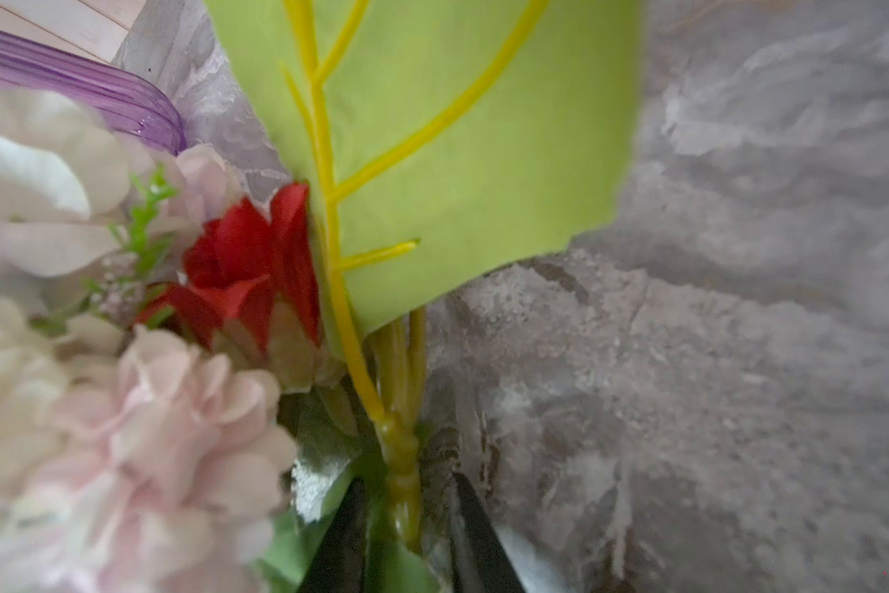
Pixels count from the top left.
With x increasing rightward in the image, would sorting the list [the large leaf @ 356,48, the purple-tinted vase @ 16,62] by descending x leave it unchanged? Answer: yes
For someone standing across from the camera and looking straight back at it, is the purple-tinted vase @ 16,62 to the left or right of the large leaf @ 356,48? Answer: right
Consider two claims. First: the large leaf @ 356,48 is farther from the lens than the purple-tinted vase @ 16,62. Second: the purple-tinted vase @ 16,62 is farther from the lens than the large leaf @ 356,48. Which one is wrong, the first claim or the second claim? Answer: the first claim
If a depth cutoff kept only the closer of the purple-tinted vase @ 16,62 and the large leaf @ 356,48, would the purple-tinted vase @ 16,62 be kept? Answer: no
